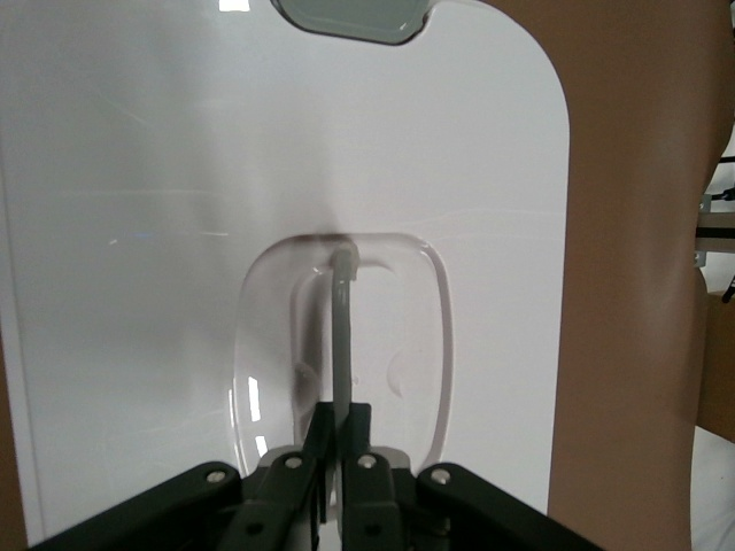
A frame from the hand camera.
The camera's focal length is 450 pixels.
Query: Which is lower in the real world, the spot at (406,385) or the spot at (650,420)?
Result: the spot at (650,420)
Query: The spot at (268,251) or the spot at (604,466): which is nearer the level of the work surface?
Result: the spot at (604,466)
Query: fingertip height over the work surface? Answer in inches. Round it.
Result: 7 inches
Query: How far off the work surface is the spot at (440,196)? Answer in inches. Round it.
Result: 5 inches
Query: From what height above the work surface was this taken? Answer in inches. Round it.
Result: 13 inches
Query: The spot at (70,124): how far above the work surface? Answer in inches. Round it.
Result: 5 inches
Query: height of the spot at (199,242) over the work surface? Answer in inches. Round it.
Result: 5 inches
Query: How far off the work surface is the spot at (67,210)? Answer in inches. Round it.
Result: 5 inches
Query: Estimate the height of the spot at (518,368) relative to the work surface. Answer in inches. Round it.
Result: 5 inches
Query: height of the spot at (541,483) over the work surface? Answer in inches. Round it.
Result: 5 inches
